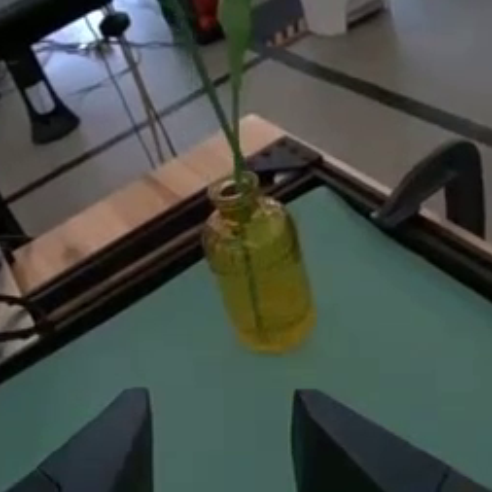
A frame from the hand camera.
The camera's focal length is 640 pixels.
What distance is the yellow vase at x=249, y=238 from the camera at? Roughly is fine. approx. 0.41 m
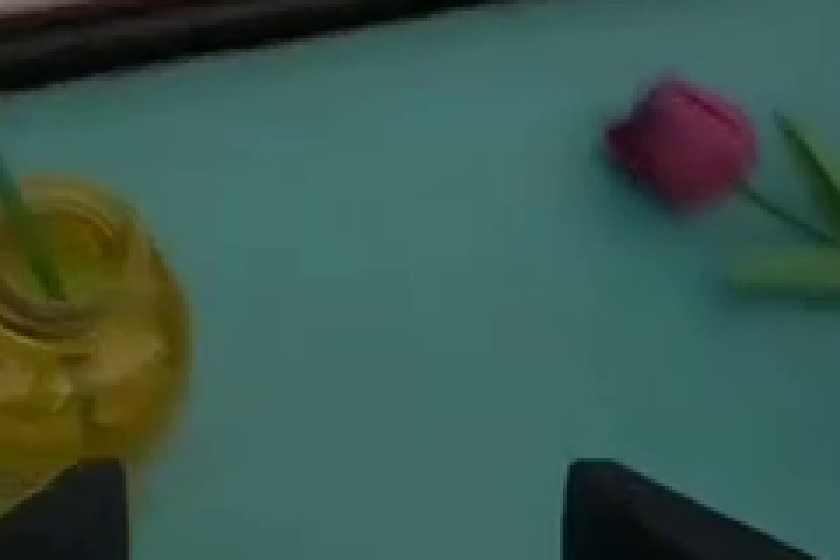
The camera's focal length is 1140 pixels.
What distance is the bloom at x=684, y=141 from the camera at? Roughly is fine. approx. 0.38 m
